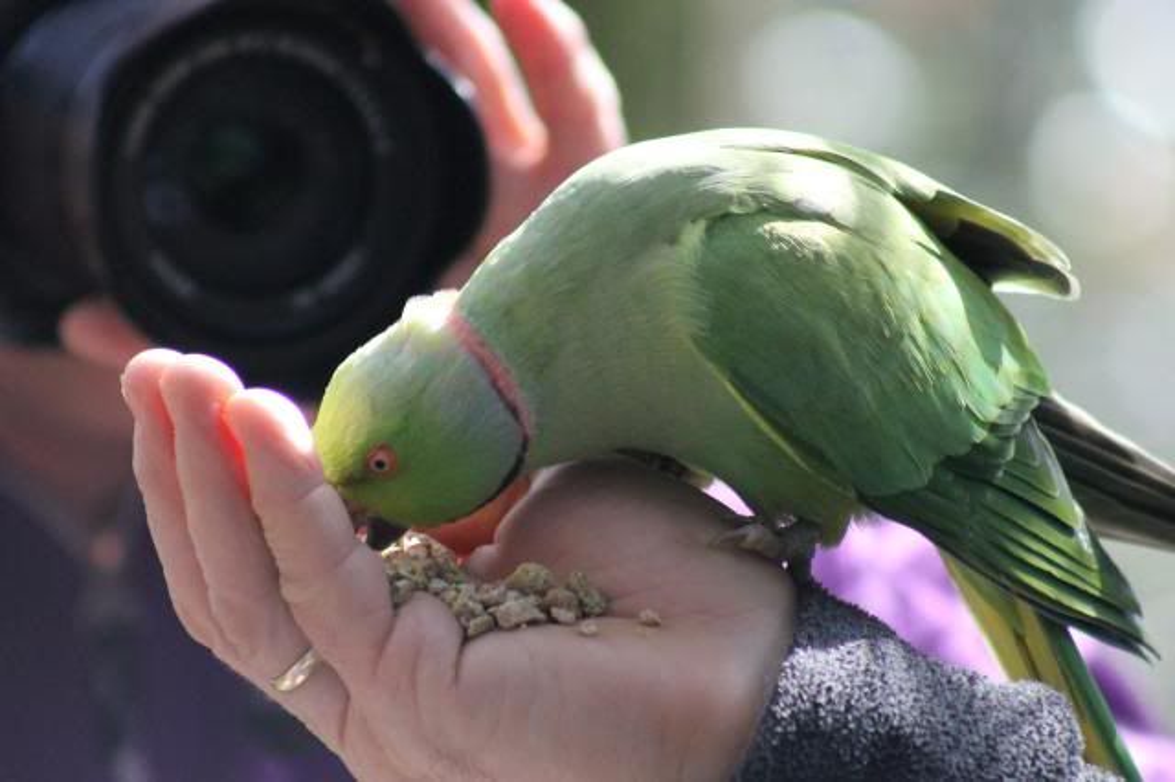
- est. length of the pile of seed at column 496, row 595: 6.0 centimeters.
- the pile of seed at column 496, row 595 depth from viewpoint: 54.1 centimeters.
